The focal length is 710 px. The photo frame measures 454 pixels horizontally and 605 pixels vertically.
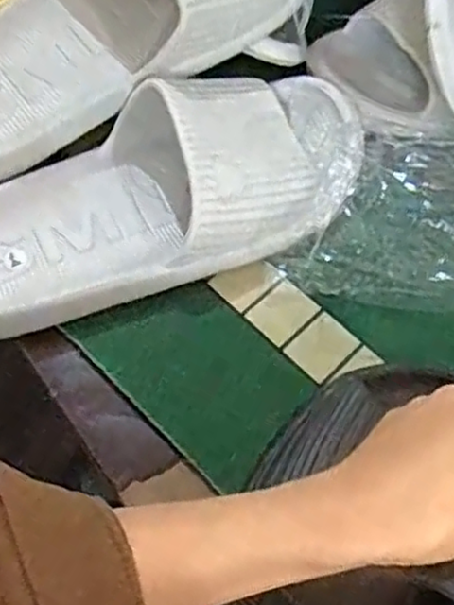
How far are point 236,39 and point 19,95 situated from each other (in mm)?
139

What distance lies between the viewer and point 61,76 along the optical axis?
425mm

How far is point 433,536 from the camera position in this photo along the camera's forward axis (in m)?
0.283

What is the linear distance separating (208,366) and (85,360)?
0.070 m

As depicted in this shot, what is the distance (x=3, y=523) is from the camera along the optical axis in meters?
0.252

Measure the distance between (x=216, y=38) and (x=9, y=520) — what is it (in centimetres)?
30.3

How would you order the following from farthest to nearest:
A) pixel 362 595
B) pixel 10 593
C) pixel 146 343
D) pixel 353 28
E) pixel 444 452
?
1. pixel 353 28
2. pixel 146 343
3. pixel 362 595
4. pixel 444 452
5. pixel 10 593

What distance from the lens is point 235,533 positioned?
0.270m

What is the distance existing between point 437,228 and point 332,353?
97 millimetres

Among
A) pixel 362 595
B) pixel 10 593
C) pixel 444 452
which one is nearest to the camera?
pixel 10 593

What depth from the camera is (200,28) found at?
0.406 metres

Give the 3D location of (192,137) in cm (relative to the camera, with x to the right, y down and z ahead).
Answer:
(-2.0, -9.3, 40.0)

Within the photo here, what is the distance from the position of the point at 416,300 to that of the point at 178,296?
0.468 ft

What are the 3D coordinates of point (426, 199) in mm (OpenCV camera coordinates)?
(117, -60, 425)

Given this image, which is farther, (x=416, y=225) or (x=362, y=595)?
(x=416, y=225)

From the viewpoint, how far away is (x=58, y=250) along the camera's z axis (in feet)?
1.335

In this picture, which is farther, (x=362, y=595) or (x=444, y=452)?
(x=362, y=595)

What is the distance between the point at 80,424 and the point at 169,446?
1.97 inches

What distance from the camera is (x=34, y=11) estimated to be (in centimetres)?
42.5

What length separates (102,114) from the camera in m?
0.430

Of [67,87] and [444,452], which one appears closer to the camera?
[444,452]

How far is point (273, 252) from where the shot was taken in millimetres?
428

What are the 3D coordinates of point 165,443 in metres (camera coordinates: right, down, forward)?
(-0.033, 0.075, 0.375)
